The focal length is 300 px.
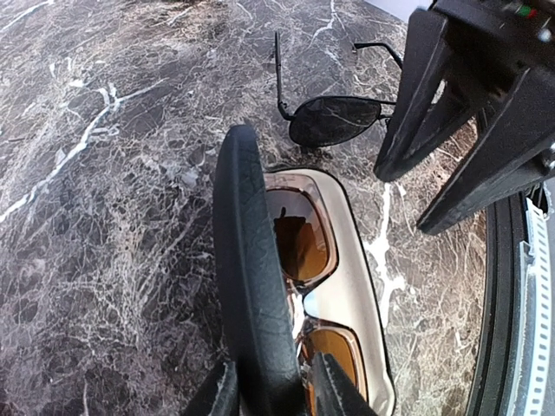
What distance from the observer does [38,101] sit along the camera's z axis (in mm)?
180

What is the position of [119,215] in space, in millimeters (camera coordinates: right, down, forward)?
(-89, 4, 161)

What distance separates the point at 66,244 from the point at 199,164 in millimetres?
98

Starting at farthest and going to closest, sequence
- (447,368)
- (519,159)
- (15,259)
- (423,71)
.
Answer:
(447,368), (15,259), (423,71), (519,159)

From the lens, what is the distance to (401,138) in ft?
0.385

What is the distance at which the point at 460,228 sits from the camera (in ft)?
0.712

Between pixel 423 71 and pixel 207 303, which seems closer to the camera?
pixel 423 71

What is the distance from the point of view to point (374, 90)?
267mm

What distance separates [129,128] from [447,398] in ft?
0.960

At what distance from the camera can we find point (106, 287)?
0.142 metres

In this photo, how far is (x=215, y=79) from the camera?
22.4cm

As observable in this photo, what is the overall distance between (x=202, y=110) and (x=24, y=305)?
0.178 metres

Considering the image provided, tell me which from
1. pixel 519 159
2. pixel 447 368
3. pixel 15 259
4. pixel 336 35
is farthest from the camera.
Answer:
pixel 336 35

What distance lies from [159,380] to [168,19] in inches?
12.35

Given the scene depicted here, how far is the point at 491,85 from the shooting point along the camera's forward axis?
109 millimetres

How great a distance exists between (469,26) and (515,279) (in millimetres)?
245

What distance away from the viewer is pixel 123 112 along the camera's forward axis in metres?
0.192

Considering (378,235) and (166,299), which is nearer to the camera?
(166,299)

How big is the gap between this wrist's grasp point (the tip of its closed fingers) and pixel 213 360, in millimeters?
63

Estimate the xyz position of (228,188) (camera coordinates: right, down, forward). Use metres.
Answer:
(-0.014, -0.007, 0.097)

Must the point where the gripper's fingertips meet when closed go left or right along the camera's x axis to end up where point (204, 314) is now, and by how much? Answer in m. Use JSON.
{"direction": "left", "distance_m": 0.038}

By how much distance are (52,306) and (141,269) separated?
0.059m

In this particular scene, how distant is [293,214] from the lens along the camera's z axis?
0.157m

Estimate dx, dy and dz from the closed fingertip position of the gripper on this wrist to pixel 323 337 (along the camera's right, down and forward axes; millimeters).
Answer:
(22, 5, 36)

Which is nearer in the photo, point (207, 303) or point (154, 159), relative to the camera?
point (207, 303)

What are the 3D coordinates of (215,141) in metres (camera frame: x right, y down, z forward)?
(-0.037, -0.046, 0.198)

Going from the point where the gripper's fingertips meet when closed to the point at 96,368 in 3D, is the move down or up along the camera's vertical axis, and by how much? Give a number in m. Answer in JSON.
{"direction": "down", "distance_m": 0.030}
